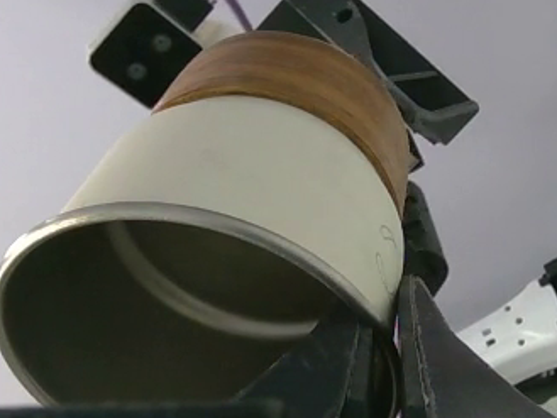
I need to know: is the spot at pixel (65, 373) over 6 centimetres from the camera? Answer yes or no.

Yes

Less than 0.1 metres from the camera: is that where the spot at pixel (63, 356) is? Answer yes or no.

No

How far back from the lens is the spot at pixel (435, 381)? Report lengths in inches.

Roughly 3.2 inches

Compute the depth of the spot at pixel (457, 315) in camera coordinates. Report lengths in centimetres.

Roughly 88.6 centimetres

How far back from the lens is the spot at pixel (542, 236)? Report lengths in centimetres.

Roughly 82.6 centimetres

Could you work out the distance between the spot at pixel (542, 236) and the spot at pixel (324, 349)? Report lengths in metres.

Roughly 0.803 metres

